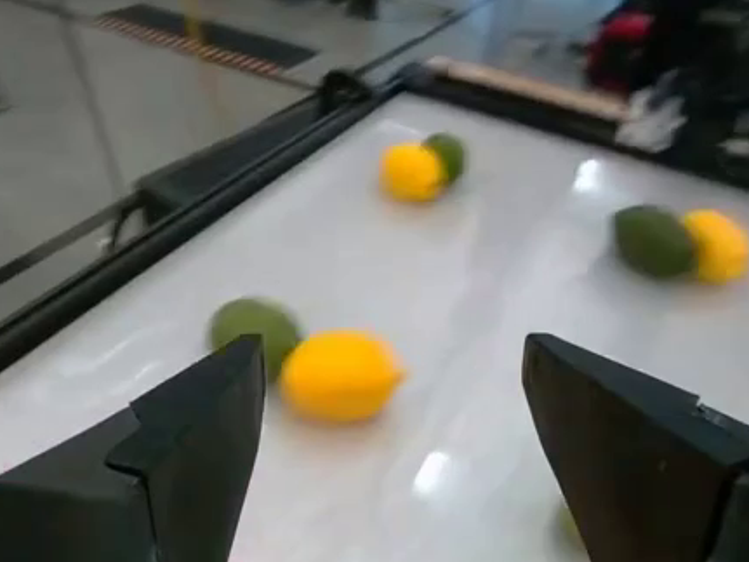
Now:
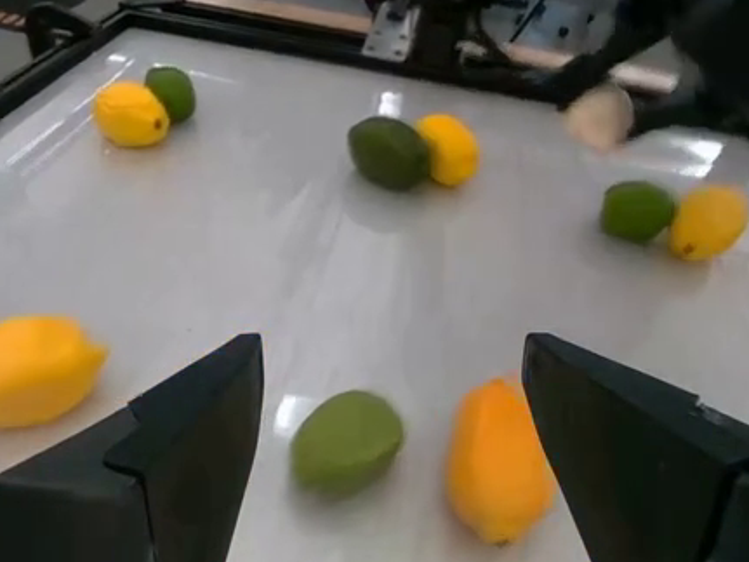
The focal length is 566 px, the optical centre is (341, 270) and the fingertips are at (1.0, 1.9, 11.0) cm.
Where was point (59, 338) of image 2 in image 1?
[374, 355]
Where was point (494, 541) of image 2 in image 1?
out of view
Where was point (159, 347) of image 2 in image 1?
[437, 379]
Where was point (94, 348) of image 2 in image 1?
[396, 369]
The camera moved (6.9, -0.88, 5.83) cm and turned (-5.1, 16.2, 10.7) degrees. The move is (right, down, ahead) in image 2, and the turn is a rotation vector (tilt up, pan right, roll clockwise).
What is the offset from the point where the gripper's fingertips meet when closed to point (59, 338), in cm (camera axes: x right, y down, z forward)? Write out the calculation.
In image 1: (374, 355)
Lens distortion: small
Corrected for the turn = (374, 355) rotated by (5.1, -16.2, -10.7) degrees = (224, 313)
Parallax in x = 224 - 59 = 165 px
Pixels from centre = 224 - 341 = -117 px
Depth = (focal length · move right - pixels from centre · move ahead) / parallax = (566 · 6.9 - (-117) · 5.83) / 165 = (3905.4 - (-682.11)) / 165 = 4587.51 / 165 = 27.8 cm
Right of the camera ≈ -14.0 cm
Down from the camera ≈ 3.4 cm
Offset = (right, down, depth) - fingertips = (-14.0, 3.4, 27.8) - (1.0, 1.9, 11.0) = (-15.0, 1.5, 16.8) cm
Between the fingers? no
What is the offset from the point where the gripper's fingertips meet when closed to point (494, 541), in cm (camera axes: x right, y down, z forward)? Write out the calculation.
In image 1: out of view, so can't triangulate
Depth by eye ≈ 24.6 cm
Right of the camera = (x - centre x) · depth / focal length = (494 - 341) · 24.6 / 566 = 6.6 cm
Down from the camera = (y - centre y) · depth / focal length = (541 - 270) · 24.6 / 566 = 11.8 cm
Offset = (right, down, depth) - fingertips = (6.6, 11.8, 24.6) - (1.0, 1.9, 11.0) = (5.6, 9.9, 13.6) cm
Between the fingers? no
